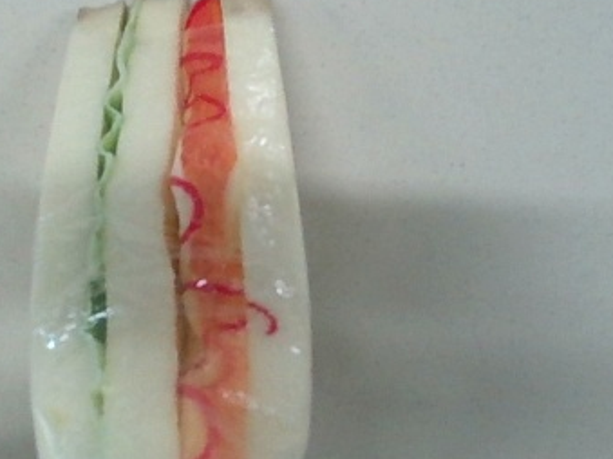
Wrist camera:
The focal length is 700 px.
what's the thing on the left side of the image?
It's a sandwich in clear plastic.
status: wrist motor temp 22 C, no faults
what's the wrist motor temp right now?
The wrist motor is at 22 C.
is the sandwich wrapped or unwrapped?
wrapped
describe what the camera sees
A sandwich on white bread with green leaf and red-orange filling, in clear plastic wrap, lies on a plain light grey surface.
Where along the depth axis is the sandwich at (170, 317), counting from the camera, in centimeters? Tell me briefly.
Estimated at 11.7 cm.
